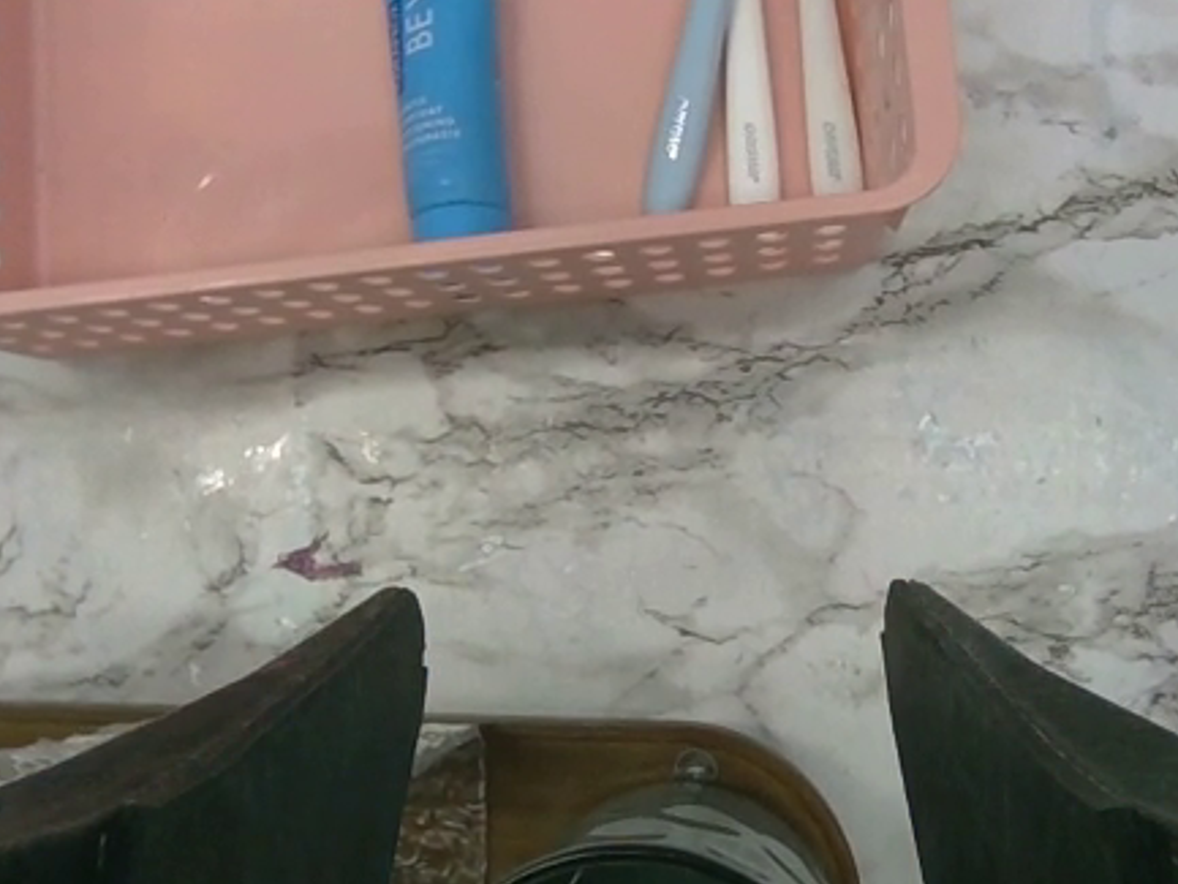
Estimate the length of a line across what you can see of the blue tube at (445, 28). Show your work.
Actual span ≈ 3.2 cm
Edges: (389, 32), (495, 25)
Apparent span = √((495 − 389)² + (32 − 25)²) = 106 px
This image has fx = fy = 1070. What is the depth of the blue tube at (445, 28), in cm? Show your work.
Distance from the camera = focal length × actual span ÷ apparent span = 1070 × 3.2 ÷ 106 = 32.3 cm
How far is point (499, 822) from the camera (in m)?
0.290
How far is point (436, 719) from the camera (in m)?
0.319
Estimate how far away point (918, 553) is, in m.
0.313
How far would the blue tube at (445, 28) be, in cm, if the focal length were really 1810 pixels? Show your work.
Distance from the camera = focal length × actual span ÷ apparent span = 1810 × 3.2 ÷ 106 = 54.6 cm
